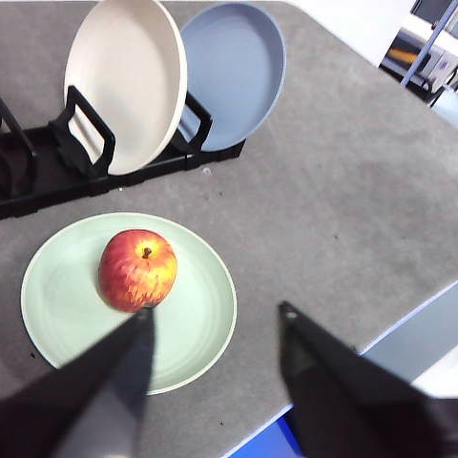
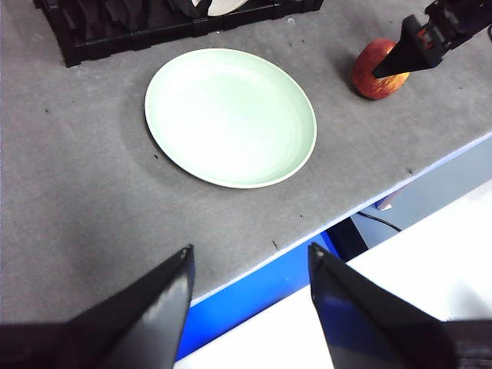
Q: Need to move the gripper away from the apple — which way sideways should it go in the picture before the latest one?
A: Right
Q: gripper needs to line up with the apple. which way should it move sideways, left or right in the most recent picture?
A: Right
